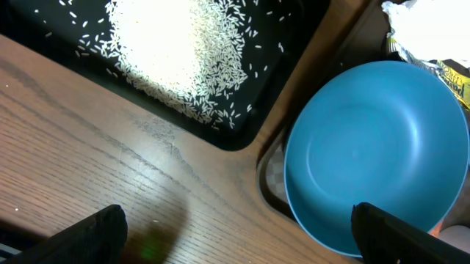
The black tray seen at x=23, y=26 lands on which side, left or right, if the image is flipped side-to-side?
right
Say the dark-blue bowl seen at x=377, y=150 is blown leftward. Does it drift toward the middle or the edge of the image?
the middle
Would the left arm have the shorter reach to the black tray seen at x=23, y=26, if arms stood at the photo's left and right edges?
yes
